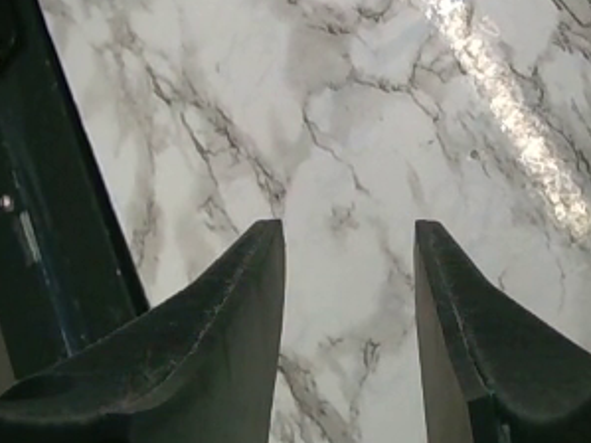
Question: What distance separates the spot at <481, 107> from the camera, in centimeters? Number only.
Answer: 31.1

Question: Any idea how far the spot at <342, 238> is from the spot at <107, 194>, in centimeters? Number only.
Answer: 17.6

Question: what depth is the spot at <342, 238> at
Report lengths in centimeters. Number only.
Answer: 36.0

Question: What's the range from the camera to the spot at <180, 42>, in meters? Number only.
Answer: 0.428

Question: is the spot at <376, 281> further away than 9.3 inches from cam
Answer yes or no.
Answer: yes

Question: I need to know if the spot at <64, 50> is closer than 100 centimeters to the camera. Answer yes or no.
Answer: yes

